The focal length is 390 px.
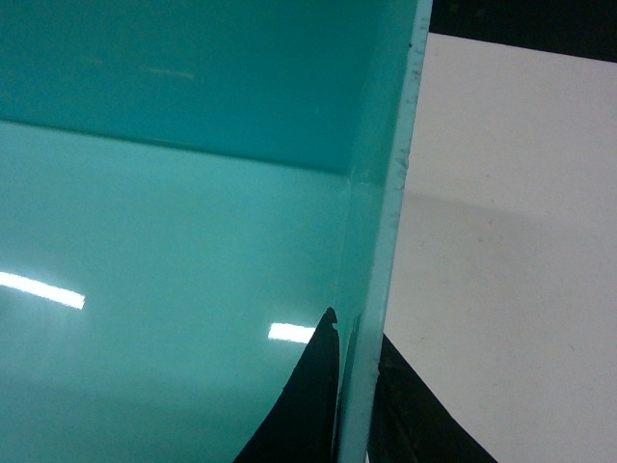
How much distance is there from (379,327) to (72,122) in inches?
7.67

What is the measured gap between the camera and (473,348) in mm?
168

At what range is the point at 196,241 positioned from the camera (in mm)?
176

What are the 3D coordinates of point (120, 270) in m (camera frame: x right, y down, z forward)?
(-0.087, 0.014, 0.171)

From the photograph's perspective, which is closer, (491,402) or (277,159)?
(491,402)

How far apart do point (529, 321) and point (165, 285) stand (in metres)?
0.165

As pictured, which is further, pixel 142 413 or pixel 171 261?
pixel 171 261

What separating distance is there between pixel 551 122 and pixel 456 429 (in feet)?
0.726

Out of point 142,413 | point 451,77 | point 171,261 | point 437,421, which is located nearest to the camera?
point 437,421

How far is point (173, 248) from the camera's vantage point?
0.175 metres

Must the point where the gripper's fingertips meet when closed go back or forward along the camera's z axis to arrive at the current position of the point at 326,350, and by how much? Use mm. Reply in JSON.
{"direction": "back", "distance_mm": 19}

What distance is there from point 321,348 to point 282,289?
89 mm

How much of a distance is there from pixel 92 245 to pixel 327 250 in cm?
10.7

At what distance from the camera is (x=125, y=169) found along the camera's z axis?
18.8 cm

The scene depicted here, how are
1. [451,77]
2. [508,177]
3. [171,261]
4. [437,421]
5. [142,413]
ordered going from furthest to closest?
[451,77] > [508,177] > [171,261] > [142,413] > [437,421]

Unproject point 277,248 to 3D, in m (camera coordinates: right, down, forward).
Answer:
(-0.018, 0.004, 0.177)

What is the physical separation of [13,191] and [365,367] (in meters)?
0.196

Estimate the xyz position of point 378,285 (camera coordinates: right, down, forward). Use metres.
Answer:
(0.012, 0.009, 0.075)

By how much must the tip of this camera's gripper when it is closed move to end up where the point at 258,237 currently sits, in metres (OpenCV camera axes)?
(-0.035, -0.024, 0.077)

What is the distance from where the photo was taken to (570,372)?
0.167 m

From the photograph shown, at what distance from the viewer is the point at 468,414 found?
0.516 ft

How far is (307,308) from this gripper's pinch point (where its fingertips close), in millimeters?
69

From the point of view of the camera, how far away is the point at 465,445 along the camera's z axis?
0.205 feet

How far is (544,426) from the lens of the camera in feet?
0.517

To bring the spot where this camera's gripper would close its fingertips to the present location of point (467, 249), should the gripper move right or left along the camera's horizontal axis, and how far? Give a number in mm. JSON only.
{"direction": "right", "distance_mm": 65}

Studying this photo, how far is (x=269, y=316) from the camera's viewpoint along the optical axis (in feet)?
0.544

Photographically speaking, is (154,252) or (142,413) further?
(154,252)
